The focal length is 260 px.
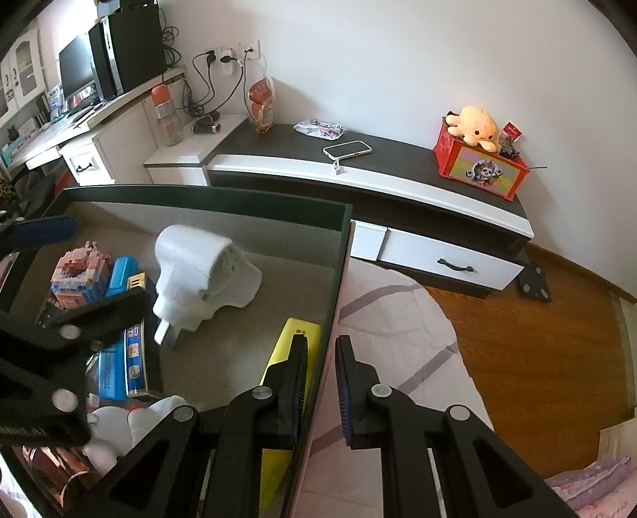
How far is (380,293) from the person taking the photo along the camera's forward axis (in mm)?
161

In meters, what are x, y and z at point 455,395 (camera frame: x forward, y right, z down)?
(0.119, 0.080, 0.077)

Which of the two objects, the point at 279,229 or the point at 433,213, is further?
the point at 433,213

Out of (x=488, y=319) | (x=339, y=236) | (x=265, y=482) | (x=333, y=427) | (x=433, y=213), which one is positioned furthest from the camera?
(x=488, y=319)

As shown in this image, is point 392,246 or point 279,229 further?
point 392,246

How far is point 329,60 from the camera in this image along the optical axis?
2.379 feet

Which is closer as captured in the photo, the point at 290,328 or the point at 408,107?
the point at 290,328

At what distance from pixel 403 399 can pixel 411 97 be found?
0.999 meters

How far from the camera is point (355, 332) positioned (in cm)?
14.2

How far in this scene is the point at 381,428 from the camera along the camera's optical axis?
62 mm

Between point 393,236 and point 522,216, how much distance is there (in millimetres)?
512

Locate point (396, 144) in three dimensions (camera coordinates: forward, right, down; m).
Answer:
(0.897, 0.299, -0.447)

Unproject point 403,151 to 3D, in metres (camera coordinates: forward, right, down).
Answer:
(0.867, 0.315, -0.404)

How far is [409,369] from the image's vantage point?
128mm

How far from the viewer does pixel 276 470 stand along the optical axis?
8.2cm

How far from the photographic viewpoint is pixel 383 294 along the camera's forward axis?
16.0cm

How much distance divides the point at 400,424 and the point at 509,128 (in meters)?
1.118

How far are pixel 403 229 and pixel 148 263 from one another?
75.3 centimetres

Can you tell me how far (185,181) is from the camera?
829mm

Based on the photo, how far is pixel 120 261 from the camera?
0.144m

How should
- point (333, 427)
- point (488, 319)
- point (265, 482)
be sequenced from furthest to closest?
point (488, 319), point (333, 427), point (265, 482)

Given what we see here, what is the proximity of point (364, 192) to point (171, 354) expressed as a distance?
0.706 m

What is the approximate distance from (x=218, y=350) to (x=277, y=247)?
7.3cm
